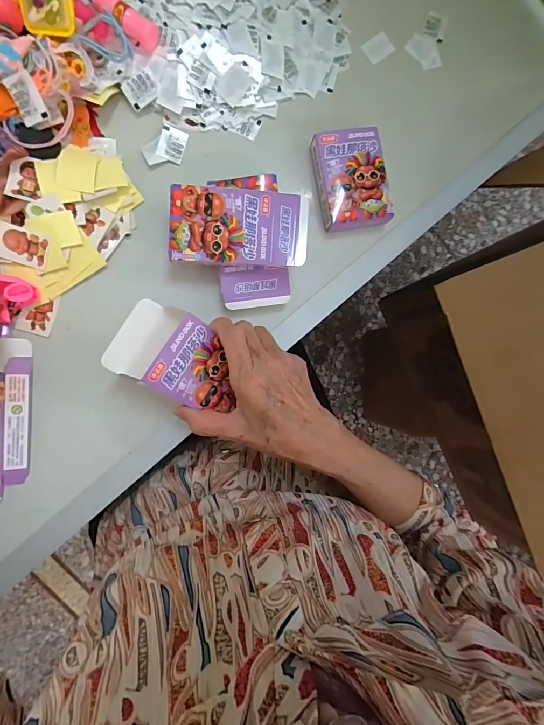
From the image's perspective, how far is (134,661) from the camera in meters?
0.22

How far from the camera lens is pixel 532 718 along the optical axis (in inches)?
6.97

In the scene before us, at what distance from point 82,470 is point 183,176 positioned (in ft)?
0.98

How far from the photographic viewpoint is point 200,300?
359 millimetres

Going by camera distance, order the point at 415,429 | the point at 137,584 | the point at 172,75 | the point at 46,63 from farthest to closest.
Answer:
the point at 415,429
the point at 172,75
the point at 46,63
the point at 137,584

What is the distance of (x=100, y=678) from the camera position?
0.21 metres

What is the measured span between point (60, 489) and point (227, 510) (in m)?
0.16

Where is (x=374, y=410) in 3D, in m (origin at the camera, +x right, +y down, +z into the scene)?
(0.288, 0.134, 1.019)

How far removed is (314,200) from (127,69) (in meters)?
0.21

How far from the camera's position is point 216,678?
0.20 metres

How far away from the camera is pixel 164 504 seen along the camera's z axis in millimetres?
373

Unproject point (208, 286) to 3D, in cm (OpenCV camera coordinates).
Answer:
(-6.3, -7.6, 36.0)

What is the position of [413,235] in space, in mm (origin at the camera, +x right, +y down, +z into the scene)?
(152, -136, 388)

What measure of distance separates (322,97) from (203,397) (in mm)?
331

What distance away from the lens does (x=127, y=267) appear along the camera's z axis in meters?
0.35

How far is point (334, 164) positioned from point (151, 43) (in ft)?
0.63

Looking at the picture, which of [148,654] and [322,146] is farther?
[322,146]

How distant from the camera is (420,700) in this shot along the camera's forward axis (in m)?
0.16

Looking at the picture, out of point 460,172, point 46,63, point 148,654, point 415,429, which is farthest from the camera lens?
point 415,429

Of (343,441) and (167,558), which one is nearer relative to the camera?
(167,558)

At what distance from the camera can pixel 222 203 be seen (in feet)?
1.04

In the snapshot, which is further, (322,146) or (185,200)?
(322,146)

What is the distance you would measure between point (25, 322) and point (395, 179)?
0.40m
